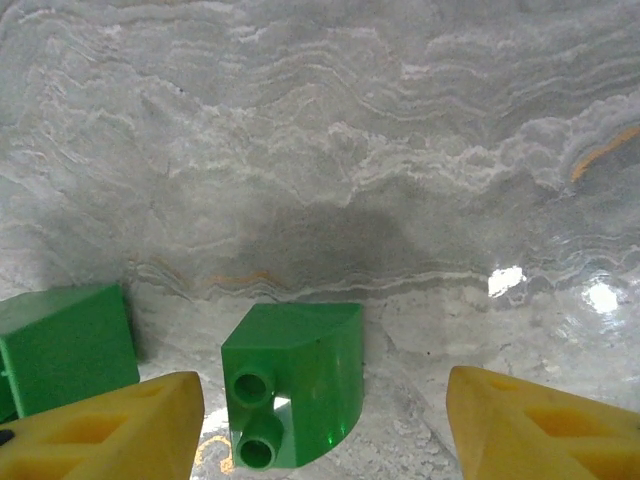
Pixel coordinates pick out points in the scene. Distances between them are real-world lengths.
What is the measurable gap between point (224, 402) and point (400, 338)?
5.9cm

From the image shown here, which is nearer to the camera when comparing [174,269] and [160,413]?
[160,413]

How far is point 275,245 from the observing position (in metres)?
0.11

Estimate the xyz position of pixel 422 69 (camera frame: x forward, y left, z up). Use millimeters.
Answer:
(99, -26, 44)

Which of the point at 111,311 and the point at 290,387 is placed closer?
the point at 290,387

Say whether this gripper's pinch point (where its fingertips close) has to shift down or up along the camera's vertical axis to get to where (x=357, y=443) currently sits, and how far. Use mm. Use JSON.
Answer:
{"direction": "down", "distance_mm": 28}

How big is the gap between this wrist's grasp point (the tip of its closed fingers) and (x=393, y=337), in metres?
0.03

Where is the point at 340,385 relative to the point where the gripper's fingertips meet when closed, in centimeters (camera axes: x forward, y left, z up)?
(0.4, -0.4, -0.1)

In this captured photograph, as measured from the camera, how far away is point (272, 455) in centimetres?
8.6

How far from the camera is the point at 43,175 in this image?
0.12 meters

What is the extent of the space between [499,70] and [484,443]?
86 mm

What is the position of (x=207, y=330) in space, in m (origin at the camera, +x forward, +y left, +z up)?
(0.119, 0.035, -0.027)

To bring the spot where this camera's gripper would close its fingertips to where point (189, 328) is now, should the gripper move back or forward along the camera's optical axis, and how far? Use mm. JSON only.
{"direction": "forward", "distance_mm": 26}

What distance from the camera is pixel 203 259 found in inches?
4.51

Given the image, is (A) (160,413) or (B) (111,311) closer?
(A) (160,413)

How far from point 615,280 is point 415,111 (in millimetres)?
70

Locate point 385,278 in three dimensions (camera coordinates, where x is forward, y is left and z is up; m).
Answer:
(0.110, -0.018, -0.011)

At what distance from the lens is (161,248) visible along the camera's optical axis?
4.54 inches

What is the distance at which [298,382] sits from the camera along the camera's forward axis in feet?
0.29

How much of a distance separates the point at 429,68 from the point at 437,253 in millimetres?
48

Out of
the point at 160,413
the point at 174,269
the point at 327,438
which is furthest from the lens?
the point at 174,269

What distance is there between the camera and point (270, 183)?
10.9cm

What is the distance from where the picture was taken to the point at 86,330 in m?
0.10

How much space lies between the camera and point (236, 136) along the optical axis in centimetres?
10.7

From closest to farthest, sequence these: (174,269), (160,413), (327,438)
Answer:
(160,413)
(327,438)
(174,269)

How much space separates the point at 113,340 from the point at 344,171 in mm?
80
